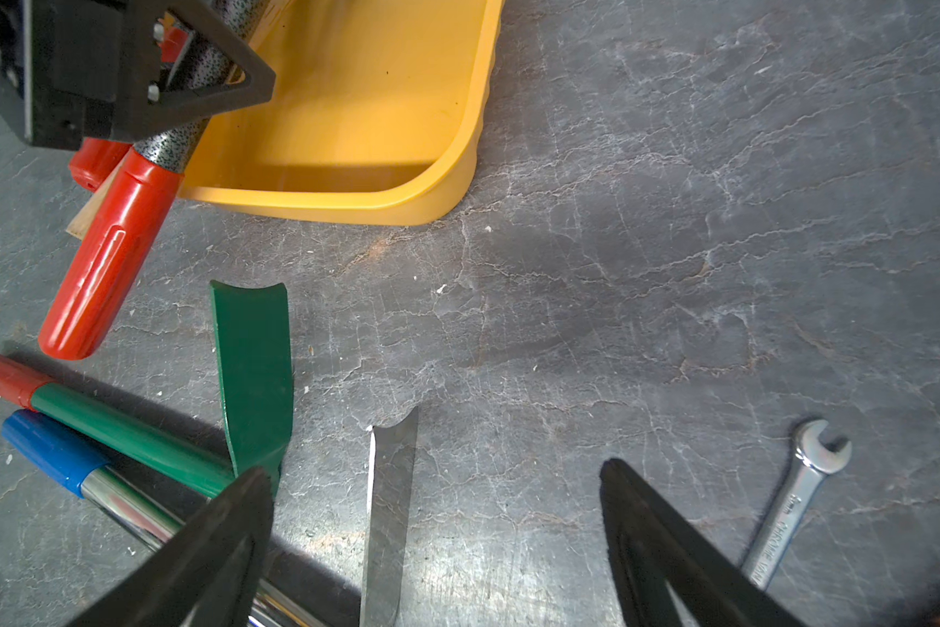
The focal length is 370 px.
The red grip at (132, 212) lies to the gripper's left.
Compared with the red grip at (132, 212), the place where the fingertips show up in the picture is lower.
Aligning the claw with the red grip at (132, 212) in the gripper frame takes 15.1 centimeters to the left and 3.7 centimeters up.
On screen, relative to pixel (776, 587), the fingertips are higher.
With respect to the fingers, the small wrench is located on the right.
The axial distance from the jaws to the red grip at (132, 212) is 11.6 centimeters.
